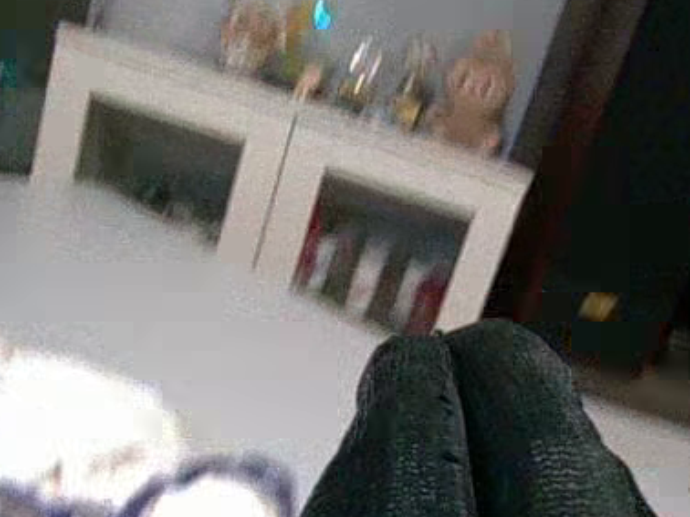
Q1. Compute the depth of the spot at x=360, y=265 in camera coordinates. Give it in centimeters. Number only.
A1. 122.7

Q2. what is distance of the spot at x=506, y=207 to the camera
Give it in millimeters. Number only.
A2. 1117

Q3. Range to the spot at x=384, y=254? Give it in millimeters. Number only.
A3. 1223

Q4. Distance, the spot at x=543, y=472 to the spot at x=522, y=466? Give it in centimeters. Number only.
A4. 0.2

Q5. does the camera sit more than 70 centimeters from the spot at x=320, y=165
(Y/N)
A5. Y

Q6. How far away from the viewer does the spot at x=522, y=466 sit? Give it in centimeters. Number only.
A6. 6.4

